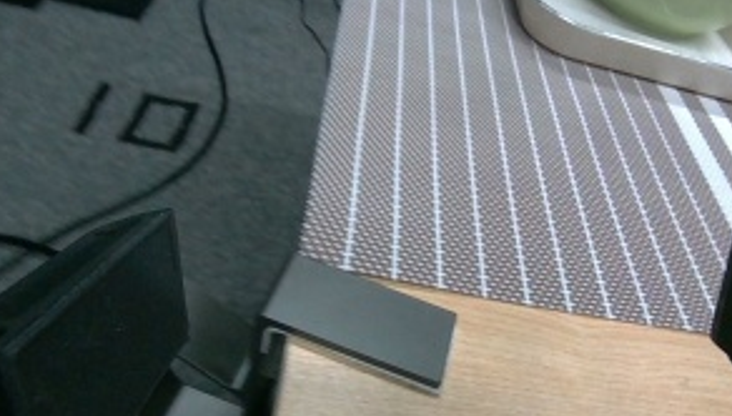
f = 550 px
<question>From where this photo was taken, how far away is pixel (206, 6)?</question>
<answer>roughly 132.8 cm</answer>
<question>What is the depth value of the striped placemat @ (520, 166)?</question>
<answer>roughly 19.0 cm</answer>
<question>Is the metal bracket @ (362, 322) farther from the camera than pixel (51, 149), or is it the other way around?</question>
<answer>pixel (51, 149)</answer>
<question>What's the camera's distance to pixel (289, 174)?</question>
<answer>roughly 102.7 cm</answer>
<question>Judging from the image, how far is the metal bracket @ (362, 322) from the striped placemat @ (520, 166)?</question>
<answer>roughly 9.1 cm</answer>
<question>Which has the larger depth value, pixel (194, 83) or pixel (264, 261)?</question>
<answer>pixel (194, 83)</answer>
